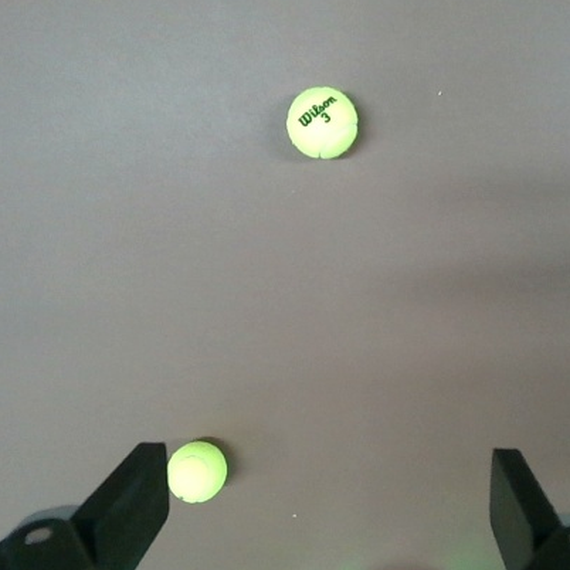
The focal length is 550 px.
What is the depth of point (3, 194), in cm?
59.3
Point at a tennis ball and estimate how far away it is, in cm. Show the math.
Position in the image: (321, 115)
Edge pixels: (321, 87), (321, 158)
Size in the image = 158 - 87 = 71 px
Actual size ≈ 6.6 cm
Depth = focal length * actual size / size in the image = 550 * 6.6 / 71 = 51.1 cm
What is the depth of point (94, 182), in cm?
58.9
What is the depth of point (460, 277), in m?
0.612
